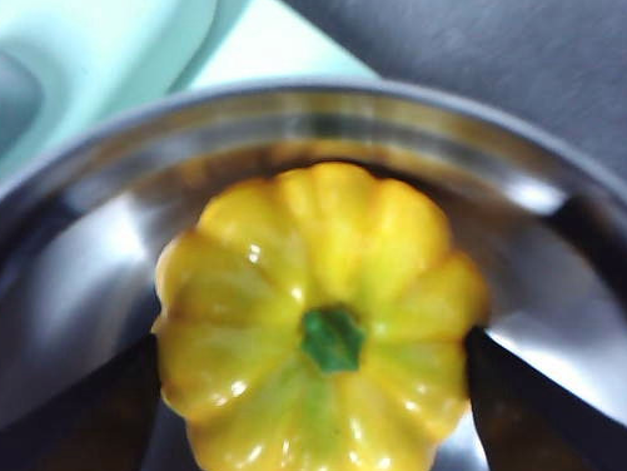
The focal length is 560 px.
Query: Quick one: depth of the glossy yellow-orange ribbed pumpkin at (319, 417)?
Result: Estimated at 11.8 centimeters.
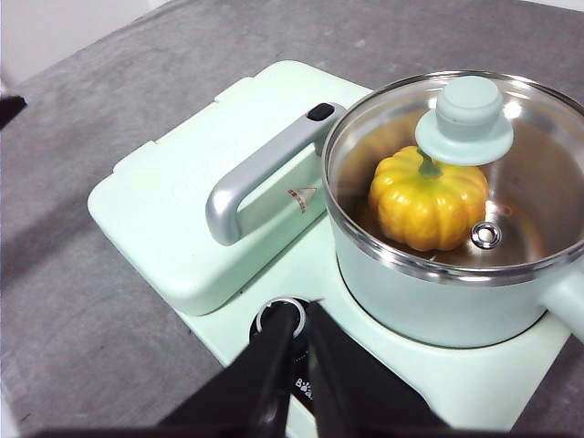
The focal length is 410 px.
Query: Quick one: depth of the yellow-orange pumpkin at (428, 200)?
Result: Estimated at 27.2 centimeters.
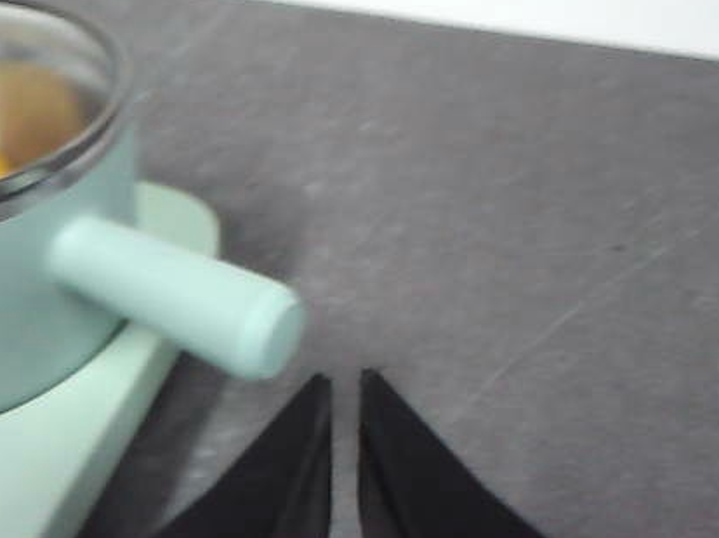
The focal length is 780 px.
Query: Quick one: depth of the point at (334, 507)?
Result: Estimated at 32.3 centimeters.
